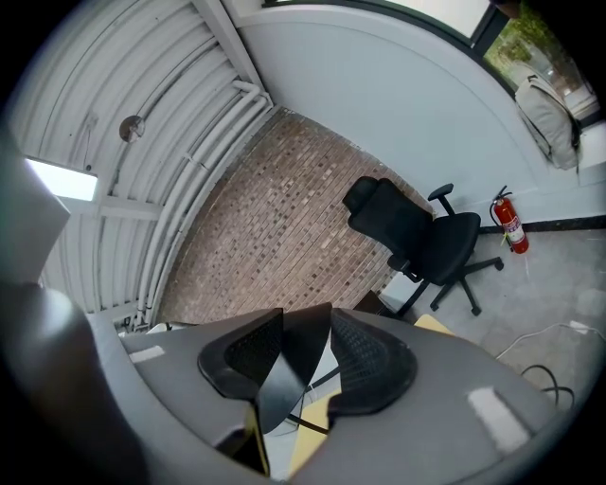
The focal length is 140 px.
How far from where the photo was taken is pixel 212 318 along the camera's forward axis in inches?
56.14

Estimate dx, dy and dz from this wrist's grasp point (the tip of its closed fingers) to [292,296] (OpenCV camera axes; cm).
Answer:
(-12.2, 54.1, 128.3)

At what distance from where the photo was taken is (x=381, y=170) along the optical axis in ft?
4.37

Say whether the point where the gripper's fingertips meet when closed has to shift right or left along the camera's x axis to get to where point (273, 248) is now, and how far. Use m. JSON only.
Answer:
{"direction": "left", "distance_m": 0.305}

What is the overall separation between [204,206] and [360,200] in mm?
1637

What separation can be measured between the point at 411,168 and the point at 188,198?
233.7cm

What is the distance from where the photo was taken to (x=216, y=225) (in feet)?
4.63

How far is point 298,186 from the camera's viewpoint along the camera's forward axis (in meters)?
1.38

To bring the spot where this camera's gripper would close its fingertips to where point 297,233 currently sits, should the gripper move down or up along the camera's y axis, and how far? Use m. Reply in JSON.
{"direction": "up", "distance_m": 0.101}

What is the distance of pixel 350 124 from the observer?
1.06 meters

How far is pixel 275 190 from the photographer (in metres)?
1.39

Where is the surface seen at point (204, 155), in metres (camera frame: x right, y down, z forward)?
(-1.103, -0.914, 1.266)

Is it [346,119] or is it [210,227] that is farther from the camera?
[210,227]

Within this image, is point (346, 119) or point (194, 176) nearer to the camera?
point (346, 119)

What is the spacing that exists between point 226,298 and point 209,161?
157.9cm

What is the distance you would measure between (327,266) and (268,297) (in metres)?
0.69

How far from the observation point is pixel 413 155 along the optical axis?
0.90 m

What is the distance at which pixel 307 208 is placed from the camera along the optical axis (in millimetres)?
1375

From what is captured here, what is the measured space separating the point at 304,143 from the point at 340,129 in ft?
1.32

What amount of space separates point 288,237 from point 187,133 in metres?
1.70

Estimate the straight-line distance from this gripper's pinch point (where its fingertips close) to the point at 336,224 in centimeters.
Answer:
131.3

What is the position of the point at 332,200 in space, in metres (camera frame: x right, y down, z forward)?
(0.274, -0.374, 1.365)

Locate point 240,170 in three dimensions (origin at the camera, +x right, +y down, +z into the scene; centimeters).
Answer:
(-69.3, -73.4, 139.9)

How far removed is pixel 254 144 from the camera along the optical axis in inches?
54.82

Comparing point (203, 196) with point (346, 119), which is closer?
point (346, 119)
